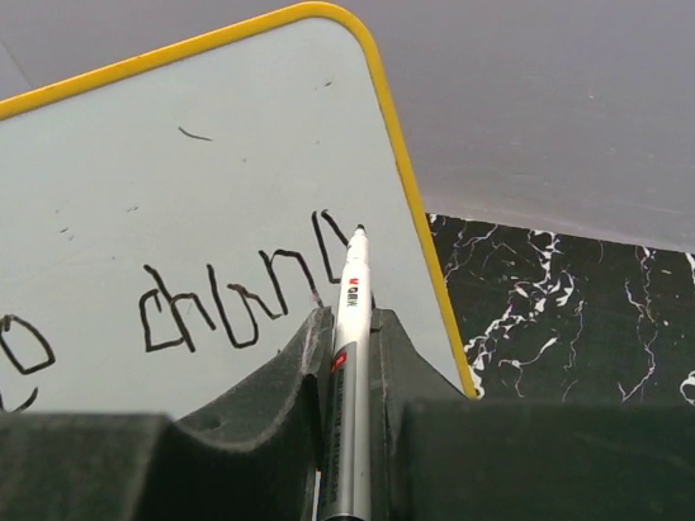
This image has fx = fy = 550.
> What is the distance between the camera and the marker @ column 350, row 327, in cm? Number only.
12.8
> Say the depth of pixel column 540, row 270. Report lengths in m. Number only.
0.457
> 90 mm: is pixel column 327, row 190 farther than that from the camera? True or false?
True
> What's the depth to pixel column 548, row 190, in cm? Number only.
47.6
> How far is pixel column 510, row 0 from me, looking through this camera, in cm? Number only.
38.8
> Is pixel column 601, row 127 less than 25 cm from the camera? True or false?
False
